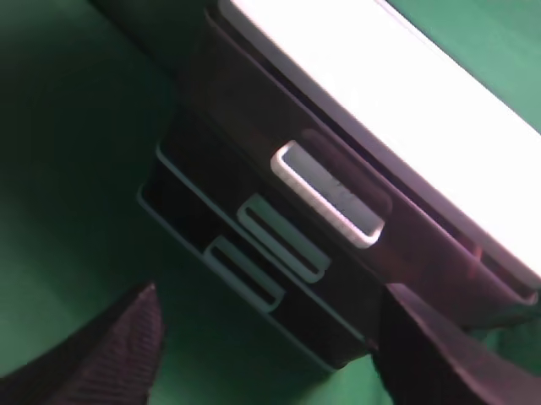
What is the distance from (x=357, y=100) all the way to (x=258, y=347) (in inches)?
12.13

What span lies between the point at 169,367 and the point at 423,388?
5.4 cm

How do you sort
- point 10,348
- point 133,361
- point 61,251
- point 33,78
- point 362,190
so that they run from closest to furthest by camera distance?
point 133,361, point 362,190, point 10,348, point 61,251, point 33,78

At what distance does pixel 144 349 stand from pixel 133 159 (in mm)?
505

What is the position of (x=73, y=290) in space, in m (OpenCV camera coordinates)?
(-0.204, 0.106, 0.429)

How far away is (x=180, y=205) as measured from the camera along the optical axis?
433mm

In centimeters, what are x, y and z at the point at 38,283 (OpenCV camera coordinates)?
(-23.4, 9.6, 41.9)

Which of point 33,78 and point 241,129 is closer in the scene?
point 241,129

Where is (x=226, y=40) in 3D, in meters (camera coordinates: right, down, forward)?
(-0.033, -0.107, 0.301)

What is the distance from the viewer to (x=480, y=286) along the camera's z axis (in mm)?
280

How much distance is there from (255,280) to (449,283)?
201 millimetres

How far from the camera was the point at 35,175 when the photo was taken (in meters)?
0.48

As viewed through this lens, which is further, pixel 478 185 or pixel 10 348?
pixel 10 348

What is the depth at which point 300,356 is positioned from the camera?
19.12 inches

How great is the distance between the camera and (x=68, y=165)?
507 millimetres

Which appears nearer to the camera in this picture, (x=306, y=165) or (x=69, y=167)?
(x=306, y=165)

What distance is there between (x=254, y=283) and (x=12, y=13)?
0.53m

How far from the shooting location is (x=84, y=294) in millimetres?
431

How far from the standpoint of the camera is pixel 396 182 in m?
0.29

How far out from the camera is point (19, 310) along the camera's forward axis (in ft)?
1.30

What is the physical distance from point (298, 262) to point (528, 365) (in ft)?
1.08

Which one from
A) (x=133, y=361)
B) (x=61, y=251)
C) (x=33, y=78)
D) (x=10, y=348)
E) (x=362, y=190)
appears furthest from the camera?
(x=33, y=78)

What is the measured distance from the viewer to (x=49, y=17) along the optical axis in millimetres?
632
